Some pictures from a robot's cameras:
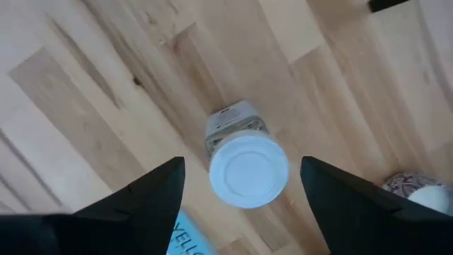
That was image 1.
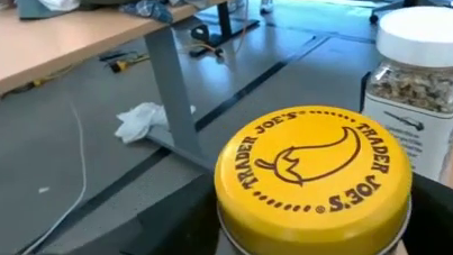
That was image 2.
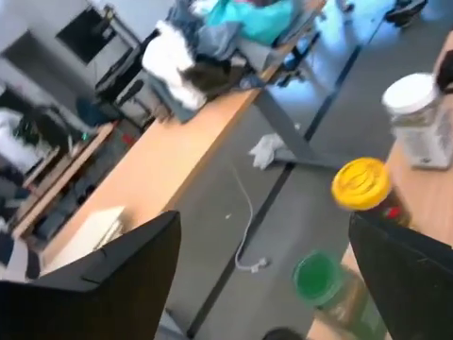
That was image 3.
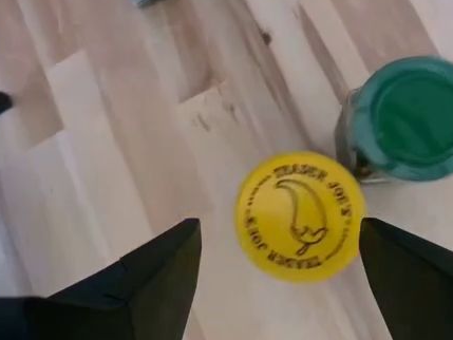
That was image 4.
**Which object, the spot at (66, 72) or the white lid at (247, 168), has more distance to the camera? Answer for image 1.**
The spot at (66, 72).

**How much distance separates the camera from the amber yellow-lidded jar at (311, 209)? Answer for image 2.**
7.4 cm.

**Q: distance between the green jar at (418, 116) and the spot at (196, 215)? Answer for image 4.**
16.4 cm.

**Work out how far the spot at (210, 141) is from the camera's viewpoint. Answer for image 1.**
15.5 cm.

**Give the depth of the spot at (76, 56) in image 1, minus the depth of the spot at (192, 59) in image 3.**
-94.2 cm.

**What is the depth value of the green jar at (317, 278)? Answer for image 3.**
23.8 cm.

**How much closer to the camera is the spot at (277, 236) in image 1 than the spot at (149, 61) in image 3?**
102.7 cm.

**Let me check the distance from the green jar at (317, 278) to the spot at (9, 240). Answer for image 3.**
125.2 cm.

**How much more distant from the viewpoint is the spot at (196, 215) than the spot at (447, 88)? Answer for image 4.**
13.0 cm.

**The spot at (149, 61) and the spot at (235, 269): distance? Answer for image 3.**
118.5 cm.

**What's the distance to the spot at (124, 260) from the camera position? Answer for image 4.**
7.6 cm.

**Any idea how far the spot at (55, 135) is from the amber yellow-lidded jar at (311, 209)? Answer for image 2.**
227.2 cm.

